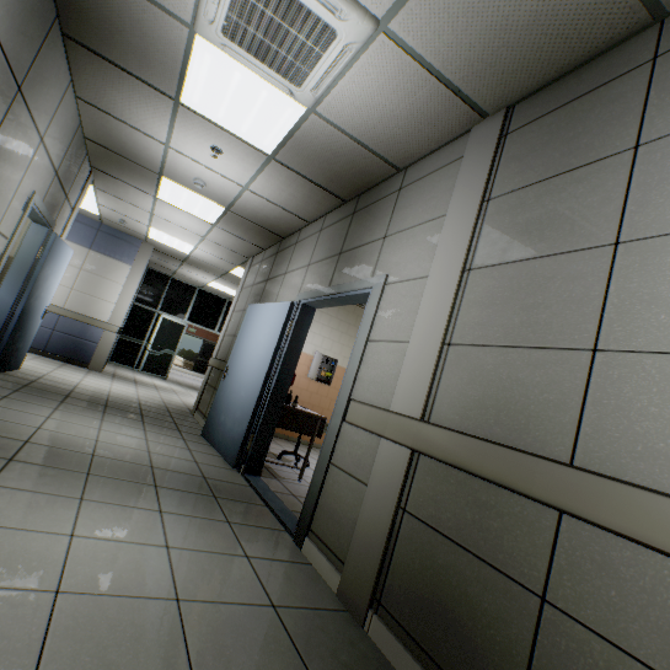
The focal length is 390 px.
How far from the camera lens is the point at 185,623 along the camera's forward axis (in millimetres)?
1688

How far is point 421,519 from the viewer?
82.8 inches

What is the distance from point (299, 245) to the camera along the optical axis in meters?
5.58

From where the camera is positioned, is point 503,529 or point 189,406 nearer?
point 503,529

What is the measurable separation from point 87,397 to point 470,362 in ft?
18.6

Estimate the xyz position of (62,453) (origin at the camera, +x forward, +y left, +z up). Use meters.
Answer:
(3.16, 2.23, -0.96)

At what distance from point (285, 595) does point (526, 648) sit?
4.06ft

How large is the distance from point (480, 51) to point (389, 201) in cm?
148

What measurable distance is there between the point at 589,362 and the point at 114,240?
10.0 metres

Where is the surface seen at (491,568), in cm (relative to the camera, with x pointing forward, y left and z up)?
(171, -66, -98)

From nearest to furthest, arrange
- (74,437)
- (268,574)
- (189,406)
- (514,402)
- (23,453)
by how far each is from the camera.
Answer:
1. (514,402)
2. (268,574)
3. (23,453)
4. (74,437)
5. (189,406)

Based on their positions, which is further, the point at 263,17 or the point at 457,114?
the point at 457,114

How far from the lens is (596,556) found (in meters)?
1.42

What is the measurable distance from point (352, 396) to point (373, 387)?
26 cm

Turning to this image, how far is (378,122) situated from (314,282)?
191cm

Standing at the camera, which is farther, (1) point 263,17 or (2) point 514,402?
(1) point 263,17

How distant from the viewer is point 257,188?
489cm

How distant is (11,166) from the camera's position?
335cm

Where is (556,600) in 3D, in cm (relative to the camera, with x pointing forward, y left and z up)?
(147, -80, -96)

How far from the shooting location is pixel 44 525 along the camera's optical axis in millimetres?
2046

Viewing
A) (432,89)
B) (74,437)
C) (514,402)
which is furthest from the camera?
(74,437)

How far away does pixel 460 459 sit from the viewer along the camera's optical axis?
6.44 ft

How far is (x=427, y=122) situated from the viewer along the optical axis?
9.79 ft
